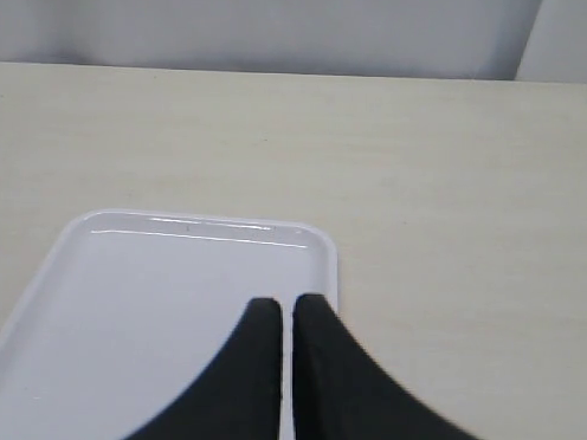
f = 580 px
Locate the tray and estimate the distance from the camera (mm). <102, 344>, 330mm
